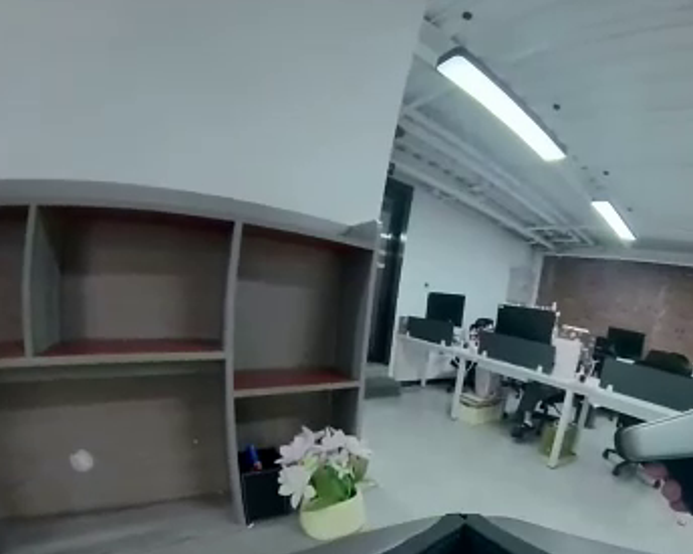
What is the depth value of point (613, 196)?
Options: 2.75 m | 4.05 m
2.75 m
Compute the depth of point (399, 250) in camera coordinates.
Options: 17.16 m | 3.99 m | 8.27 m | 1.92 m
3.99 m
How distant is point (399, 250) from point (373, 407)?
Options: 3.33 m | 1.99 m | 5.55 m
1.99 m
I need the actual distance from point (643, 335) to point (587, 158), not the on-screen one.
Options: 5.18 m | 2.61 m | 1.31 m | 0.66 m
2.61 m
Looking at this photo, is point (603, 520) or point (643, 335) farther from where the picture was taken?
Options: point (643, 335) | point (603, 520)
point (643, 335)
